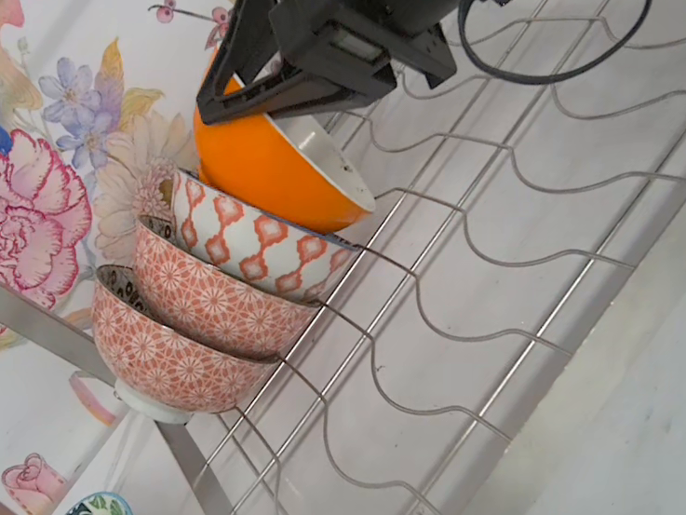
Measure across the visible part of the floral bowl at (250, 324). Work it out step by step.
True size ≈ 9.5 cm
Edge pixels: (135, 255), (293, 342)
Size in the image = √((293 - 135)² + (342 - 255)²) = 180 px
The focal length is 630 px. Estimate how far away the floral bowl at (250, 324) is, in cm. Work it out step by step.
Depth = focal length · true size / size in the image = 630 · 9.5 / 180 = 33.2 cm
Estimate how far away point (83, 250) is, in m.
0.534
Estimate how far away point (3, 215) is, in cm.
50.3
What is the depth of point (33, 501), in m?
0.588
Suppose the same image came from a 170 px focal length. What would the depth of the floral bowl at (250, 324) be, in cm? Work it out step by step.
Depth = focal length · true size / size in the image = 170 · 9.5 / 180 = 9.0 cm
